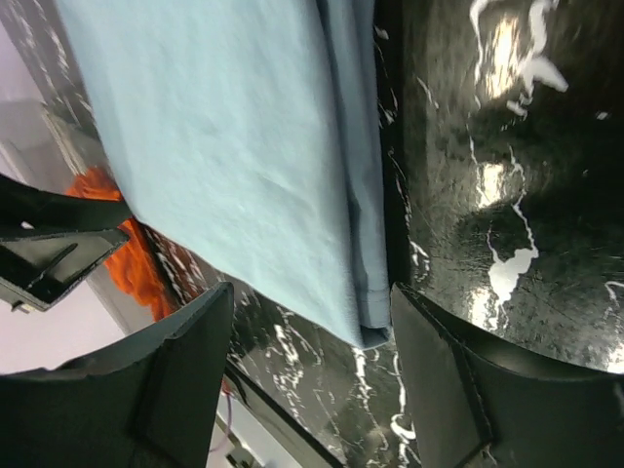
Query: How much distance separates the camera from the surface at (152, 373)? Use a full sentence.
Result: Looking through the camera, the surface at (152, 373) is about 74 mm away.
Query: I need the actual distance from the surface at (519, 149) to the surface at (469, 378), not the on-screen one. Use a full sentence.
Result: As the crow flies, the surface at (519, 149) to the surface at (469, 378) is 74 mm.
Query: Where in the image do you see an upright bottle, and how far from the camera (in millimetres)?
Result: I can't tell, because I don't see any upright bottle.
Query: Where in the image do you see an orange cloth, and how far from the camera (in millimetres)?
Result: (132, 263), 590 mm
